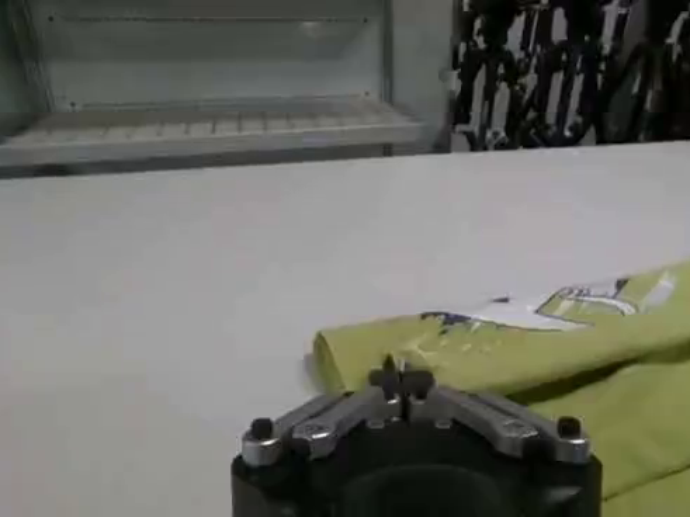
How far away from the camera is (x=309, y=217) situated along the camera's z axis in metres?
0.468

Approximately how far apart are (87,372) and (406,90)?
3.550 ft

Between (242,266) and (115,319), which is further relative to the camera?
(242,266)

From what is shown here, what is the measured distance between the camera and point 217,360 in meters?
0.276

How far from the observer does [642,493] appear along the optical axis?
18.6 cm

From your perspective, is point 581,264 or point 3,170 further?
point 3,170

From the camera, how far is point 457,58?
92.9cm

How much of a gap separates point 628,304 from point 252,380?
0.249 meters

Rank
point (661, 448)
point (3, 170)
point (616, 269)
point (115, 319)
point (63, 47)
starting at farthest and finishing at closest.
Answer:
point (63, 47)
point (3, 170)
point (616, 269)
point (115, 319)
point (661, 448)

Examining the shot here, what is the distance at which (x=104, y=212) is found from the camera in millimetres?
482

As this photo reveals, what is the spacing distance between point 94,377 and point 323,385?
12.9 centimetres

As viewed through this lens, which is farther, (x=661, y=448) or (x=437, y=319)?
(x=437, y=319)

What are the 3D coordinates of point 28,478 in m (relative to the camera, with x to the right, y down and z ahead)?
(-0.138, 0.096, 0.209)

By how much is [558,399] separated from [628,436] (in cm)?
3.6

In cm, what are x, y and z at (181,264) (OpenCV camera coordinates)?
(-13.1, 0.5, 38.2)

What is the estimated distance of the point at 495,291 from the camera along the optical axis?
337 mm

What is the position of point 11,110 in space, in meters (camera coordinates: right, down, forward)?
(-0.746, -0.333, 1.085)

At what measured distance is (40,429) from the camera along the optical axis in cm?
23.3

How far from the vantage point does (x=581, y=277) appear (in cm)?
35.0

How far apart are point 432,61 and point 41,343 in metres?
0.946

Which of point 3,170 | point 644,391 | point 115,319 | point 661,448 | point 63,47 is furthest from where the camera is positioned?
point 63,47

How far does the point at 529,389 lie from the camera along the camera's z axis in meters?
0.243

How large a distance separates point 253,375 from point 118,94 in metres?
1.239
